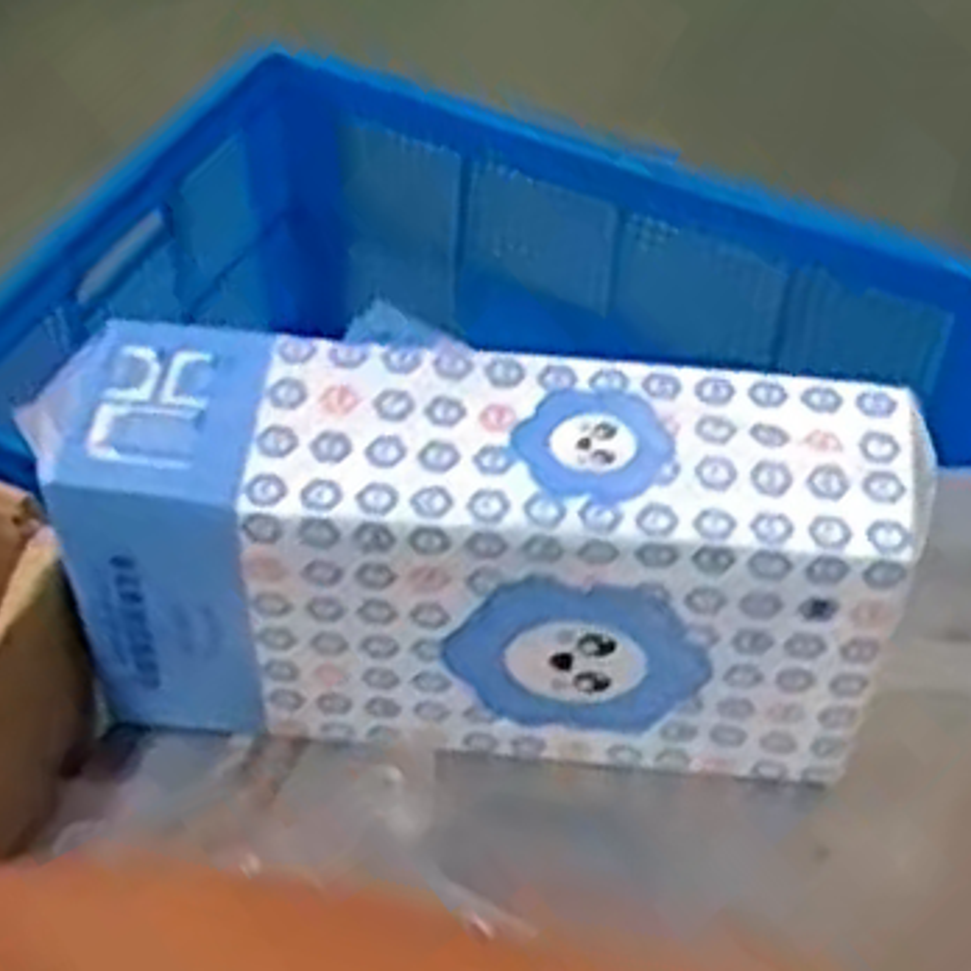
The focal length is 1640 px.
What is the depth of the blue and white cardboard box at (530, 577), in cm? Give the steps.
Edge pixels: (18, 426), (933, 502)
Real size: about 39.5 cm
Size in the image = sqrt((933 - 18)^2 + (502 - 426)^2) = 918 px
Depth = focal length * real size / size in the image = 1640 * 39.5 / 918 = 70.6 cm
